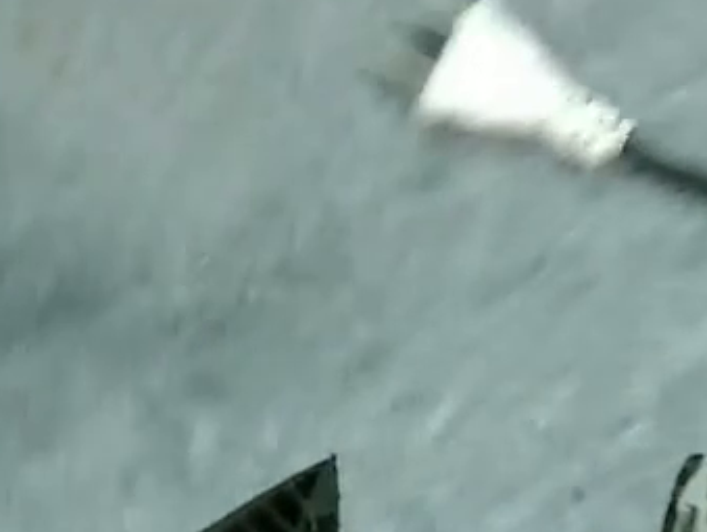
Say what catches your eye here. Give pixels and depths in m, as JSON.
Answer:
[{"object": "loose plug", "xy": [509, 84], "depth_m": 0.186}, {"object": "grey carpet", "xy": [30, 163], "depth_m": 0.220}]

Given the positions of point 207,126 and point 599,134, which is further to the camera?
point 207,126

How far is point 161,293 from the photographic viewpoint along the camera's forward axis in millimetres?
212

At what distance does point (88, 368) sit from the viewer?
0.705 feet

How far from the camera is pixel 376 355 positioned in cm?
20.0

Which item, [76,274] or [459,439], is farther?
[76,274]

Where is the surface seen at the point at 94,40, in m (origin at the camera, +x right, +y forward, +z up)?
(-0.057, 0.217, 0.049)

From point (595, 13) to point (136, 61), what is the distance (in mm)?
99

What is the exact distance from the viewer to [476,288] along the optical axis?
19.5 centimetres

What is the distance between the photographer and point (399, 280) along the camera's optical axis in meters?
0.199

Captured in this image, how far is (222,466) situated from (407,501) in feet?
0.139

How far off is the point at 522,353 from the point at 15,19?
136 millimetres

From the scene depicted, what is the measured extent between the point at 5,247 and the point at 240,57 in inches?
2.75

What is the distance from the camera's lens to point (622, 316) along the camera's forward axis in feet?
0.619

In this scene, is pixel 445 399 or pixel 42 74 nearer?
pixel 445 399

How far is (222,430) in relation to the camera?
20.7cm

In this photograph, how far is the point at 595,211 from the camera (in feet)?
0.626

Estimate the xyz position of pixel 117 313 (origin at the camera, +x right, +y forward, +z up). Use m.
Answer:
(-0.053, 0.214, -0.011)
